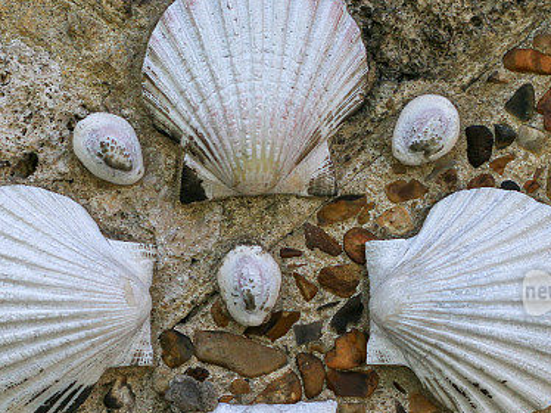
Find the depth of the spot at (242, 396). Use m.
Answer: 0.742m
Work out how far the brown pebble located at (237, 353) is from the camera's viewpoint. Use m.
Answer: 0.743m
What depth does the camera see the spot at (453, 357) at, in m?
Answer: 0.723m
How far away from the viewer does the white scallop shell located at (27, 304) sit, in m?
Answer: 0.713m
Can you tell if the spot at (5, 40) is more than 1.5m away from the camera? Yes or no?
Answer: no
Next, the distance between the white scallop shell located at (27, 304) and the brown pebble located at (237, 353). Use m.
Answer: 0.109m
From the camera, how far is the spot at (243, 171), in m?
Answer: 0.720m
